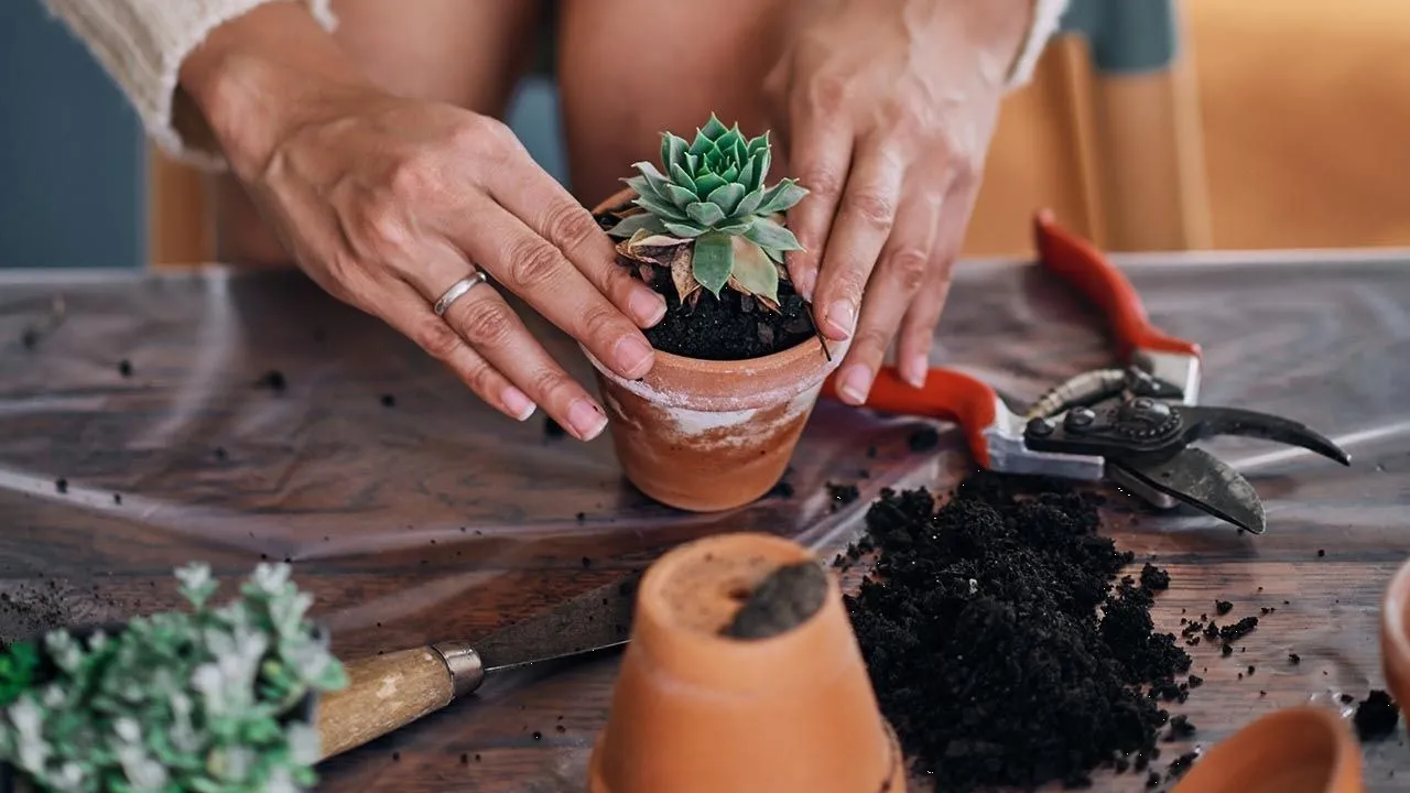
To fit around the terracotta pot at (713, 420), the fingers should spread 7.0 cm.
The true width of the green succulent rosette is 5.9 cm.
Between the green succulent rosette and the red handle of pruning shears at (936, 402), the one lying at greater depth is the red handle of pruning shears.
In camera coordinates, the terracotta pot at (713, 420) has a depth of 67.0 cm.
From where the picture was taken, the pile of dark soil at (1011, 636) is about 59.8 cm away.
